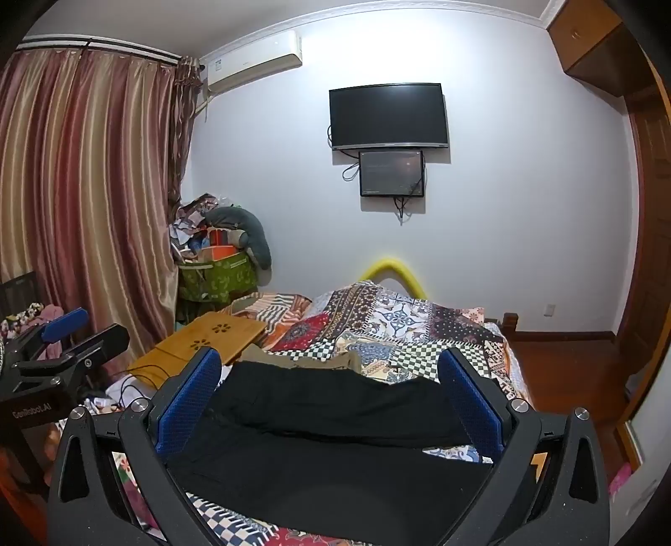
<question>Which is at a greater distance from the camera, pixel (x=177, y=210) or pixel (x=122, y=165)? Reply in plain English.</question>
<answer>Pixel (x=177, y=210), I'd say.</answer>
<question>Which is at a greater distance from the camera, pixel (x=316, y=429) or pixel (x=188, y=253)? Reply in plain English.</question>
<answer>Pixel (x=188, y=253), I'd say.</answer>
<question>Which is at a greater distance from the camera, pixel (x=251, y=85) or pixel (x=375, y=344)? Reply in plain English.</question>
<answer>Pixel (x=251, y=85), I'd say.</answer>
